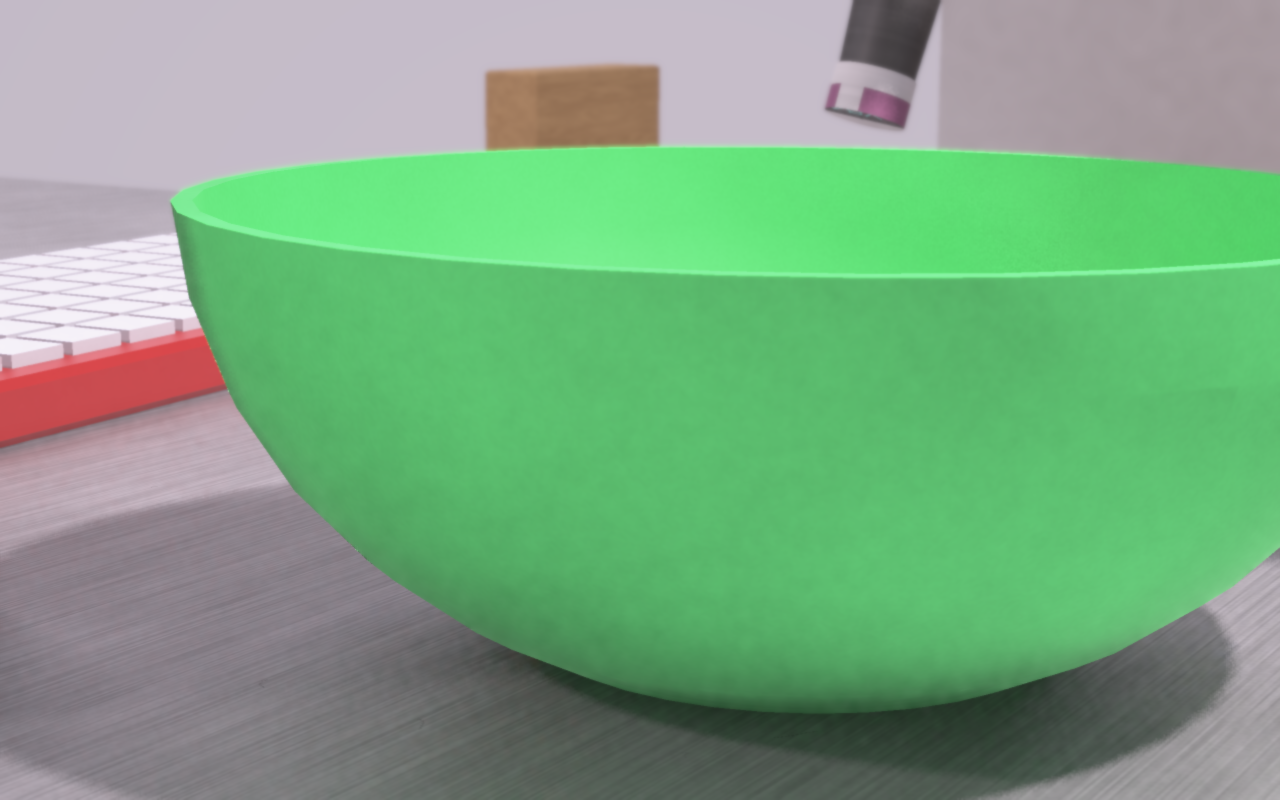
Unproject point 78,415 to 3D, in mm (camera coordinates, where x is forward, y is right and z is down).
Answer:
(476, -120, 3)

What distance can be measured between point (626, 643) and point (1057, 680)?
0.07 meters

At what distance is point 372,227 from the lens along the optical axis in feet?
1.23

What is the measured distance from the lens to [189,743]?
285 millimetres

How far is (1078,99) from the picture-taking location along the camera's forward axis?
15.984 feet

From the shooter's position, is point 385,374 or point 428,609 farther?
point 428,609

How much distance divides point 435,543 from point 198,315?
50 millimetres

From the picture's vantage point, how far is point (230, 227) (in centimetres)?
27.7

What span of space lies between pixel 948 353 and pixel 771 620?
0.04 meters

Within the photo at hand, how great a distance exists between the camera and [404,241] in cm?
38.1

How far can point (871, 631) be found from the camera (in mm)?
265

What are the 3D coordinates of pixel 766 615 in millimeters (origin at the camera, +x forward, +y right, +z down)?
(262, 15, 25)

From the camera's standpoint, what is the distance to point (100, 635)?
331 mm

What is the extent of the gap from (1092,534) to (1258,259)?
0.12 metres

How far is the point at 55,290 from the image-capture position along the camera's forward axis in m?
0.56

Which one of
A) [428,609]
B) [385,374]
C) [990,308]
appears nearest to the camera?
[990,308]

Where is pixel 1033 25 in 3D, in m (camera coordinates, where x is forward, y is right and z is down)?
(5.010, 0.885, -0.843)

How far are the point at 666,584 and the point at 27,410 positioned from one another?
0.791 ft

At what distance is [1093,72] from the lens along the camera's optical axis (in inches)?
189.55

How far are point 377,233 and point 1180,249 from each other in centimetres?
13.6

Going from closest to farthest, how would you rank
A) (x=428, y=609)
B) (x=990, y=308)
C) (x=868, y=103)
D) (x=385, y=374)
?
(x=990, y=308)
(x=385, y=374)
(x=428, y=609)
(x=868, y=103)

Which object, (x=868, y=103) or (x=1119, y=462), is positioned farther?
(x=868, y=103)

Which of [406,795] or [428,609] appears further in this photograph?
[428,609]
